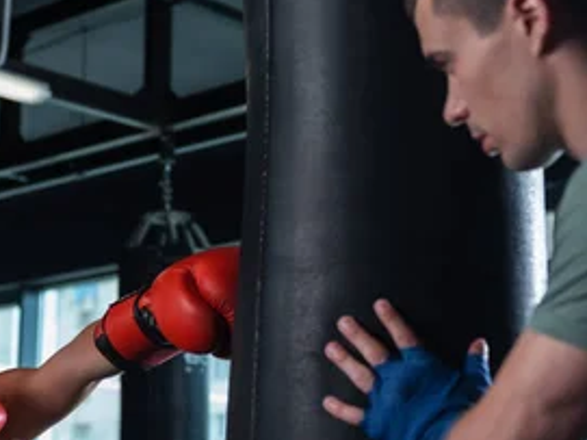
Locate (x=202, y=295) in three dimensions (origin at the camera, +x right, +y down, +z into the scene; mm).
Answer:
(-129, 108, 2072)

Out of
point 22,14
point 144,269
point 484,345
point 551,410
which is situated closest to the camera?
point 551,410

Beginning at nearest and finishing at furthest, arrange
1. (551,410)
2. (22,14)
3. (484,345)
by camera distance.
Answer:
(551,410) < (484,345) < (22,14)

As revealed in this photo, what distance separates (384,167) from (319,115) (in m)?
0.09

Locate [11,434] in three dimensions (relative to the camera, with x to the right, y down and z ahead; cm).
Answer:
(-47, 36, 243)

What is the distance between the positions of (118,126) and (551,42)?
527 cm

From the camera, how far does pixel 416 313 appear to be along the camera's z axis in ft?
4.57

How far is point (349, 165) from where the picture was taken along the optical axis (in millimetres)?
1460

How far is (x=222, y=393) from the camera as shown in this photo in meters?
8.13

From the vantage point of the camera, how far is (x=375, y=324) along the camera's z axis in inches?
55.1

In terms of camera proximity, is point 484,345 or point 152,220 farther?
point 152,220

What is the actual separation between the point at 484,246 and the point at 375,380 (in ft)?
0.66

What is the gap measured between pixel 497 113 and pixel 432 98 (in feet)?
0.80

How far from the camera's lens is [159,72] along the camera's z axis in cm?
609

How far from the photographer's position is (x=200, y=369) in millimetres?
5733

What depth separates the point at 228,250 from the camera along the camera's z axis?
2188mm

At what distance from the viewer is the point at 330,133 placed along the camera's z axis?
1.48m

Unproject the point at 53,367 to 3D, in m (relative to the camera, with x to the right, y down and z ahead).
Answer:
(-0.40, 0.24, 2.39)

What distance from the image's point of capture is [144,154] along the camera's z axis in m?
6.83

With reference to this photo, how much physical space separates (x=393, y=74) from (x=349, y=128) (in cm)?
7

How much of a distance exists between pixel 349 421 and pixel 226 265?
0.77m

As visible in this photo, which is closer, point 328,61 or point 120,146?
point 328,61

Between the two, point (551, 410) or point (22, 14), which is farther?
point (22, 14)
